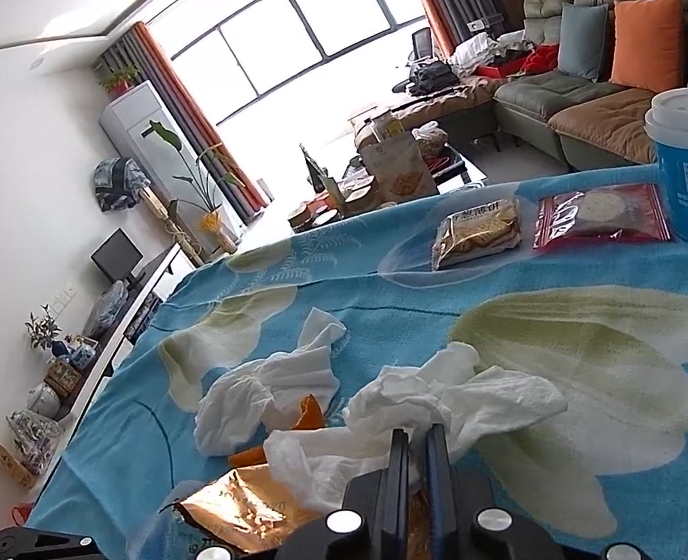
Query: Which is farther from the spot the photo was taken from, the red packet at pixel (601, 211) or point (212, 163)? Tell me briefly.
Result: Point (212, 163) sits farther back.
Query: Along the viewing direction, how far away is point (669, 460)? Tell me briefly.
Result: 9.9 centimeters.
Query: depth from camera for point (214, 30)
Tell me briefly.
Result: That's 420.5 centimeters.
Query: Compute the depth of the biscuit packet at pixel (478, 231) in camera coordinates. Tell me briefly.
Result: About 25.2 centimeters.
